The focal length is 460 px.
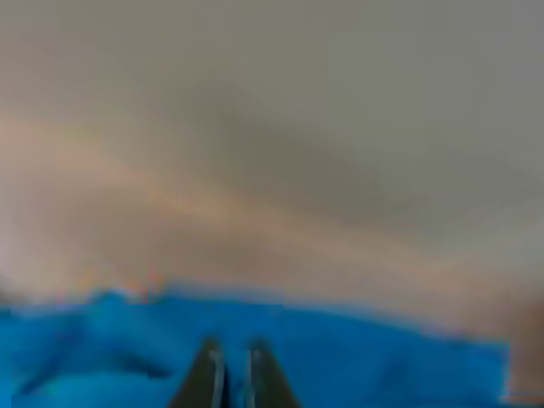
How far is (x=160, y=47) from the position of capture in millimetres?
380

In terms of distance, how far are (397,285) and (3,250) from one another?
0.471 metres

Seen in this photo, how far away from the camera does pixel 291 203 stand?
589 millimetres

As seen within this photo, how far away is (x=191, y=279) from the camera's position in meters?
0.479

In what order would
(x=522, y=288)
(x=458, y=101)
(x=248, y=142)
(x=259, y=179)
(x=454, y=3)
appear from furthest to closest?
(x=522, y=288)
(x=259, y=179)
(x=248, y=142)
(x=458, y=101)
(x=454, y=3)

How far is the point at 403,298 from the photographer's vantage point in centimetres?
61.9

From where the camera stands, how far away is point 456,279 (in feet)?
2.260

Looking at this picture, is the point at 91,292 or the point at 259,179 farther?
the point at 259,179

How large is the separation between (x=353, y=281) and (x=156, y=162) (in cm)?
28.4

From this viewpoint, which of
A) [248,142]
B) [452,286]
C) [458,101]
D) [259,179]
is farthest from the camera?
[452,286]

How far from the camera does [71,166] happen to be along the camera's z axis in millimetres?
466

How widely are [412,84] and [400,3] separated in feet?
0.279

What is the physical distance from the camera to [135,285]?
1.460ft

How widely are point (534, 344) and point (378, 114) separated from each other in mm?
498

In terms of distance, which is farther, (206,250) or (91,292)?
(206,250)

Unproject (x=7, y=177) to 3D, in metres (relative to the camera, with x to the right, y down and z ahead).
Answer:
(-0.257, -0.025, 0.428)

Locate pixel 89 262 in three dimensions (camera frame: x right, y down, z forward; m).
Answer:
(-0.176, 0.057, 0.433)

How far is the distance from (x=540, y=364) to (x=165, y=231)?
58.5 cm

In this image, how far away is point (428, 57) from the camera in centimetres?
37.5

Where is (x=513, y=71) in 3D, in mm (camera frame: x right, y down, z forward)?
(195, -108, 384)

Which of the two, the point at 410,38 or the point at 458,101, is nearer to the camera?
the point at 410,38

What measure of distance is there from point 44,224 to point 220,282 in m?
0.187

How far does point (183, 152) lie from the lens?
50.9 cm
